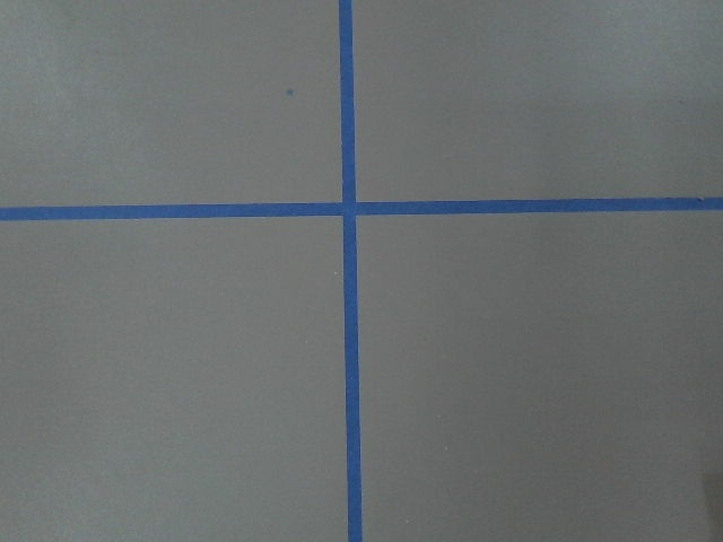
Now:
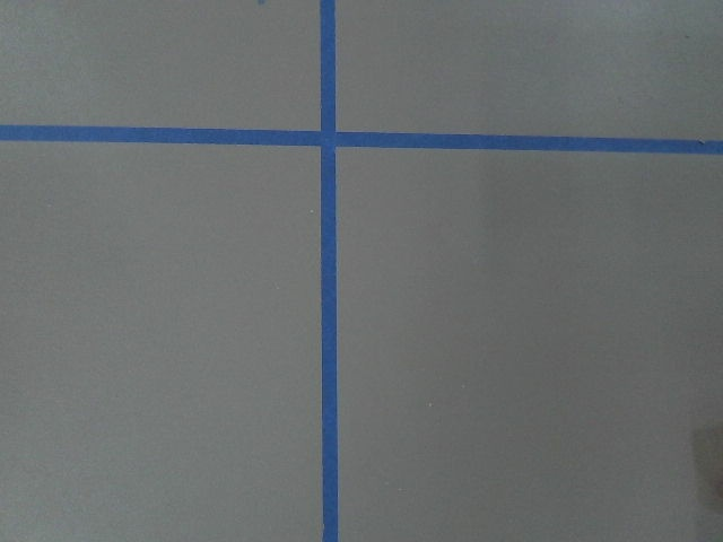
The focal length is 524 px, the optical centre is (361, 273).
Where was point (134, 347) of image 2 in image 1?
[215, 363]
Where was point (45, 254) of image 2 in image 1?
[140, 275]
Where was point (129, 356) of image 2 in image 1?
[210, 371]
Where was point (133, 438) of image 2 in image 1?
[211, 448]
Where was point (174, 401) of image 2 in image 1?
[249, 415]
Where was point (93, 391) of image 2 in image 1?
[177, 402]
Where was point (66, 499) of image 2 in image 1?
[149, 500]
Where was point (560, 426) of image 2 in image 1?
[621, 460]
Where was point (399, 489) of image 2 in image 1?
[458, 512]
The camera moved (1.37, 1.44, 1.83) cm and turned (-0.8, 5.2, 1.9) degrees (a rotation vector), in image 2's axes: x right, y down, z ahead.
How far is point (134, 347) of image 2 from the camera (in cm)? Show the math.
Match in image 1: (215, 363)
Lens distortion: small
Without the rotation = (215, 363) rotated by (0.8, -5.2, -1.9) degrees = (166, 364)
Parallax in x = 166 − 134 = 32 px
Pixels from centre = 166 − 361 = -195 px
Depth = (focal length × move right − pixels from centre × move ahead) ÷ parallax = (524 × 1.37 − (-195) × 1.83) ÷ 32 = (717.88 − (-356.85)) ÷ 32 = 1074.73 ÷ 32 = 33.6 cm
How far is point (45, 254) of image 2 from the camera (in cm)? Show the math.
Match in image 1: (140, 275)
Lens distortion: small
Without the rotation = (140, 275) rotated by (0.8, -5.2, -1.9) degrees = (82, 276)
Parallax in x = 82 − 45 = 37 px
Pixels from centre = 82 − 361 = -279 px
Depth = (focal length × move right − pixels from centre × move ahead) ÷ parallax = (524 × 1.37 − (-279) × 1.83) ÷ 37 = (717.88 − (-510.57)) ÷ 37 = 1228.45 ÷ 37 = 33.2 cm
